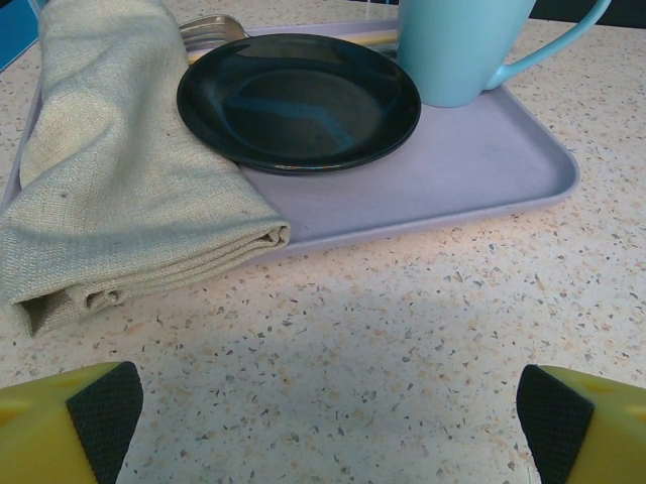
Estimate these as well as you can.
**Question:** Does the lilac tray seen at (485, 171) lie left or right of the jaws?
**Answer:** Right

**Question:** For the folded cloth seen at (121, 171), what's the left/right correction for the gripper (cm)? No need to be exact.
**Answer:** 10 centimetres to the left

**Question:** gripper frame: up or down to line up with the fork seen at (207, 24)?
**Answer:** Up

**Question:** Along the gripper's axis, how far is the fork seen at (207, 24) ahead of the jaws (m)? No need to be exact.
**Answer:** Roughly 0.27 metres

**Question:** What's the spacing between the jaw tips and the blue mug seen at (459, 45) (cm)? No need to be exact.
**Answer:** Roughly 23 centimetres

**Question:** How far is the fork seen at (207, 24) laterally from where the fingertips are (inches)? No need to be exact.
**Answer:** 4 inches to the left

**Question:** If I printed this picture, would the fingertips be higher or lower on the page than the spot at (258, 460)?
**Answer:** Higher

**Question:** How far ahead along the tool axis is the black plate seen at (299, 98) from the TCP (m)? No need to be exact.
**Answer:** Roughly 0.21 metres

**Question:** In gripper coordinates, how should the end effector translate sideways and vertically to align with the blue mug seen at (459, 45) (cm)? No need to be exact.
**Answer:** 8 centimetres to the right and 7 centimetres up

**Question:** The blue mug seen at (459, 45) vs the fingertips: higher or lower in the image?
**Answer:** Higher

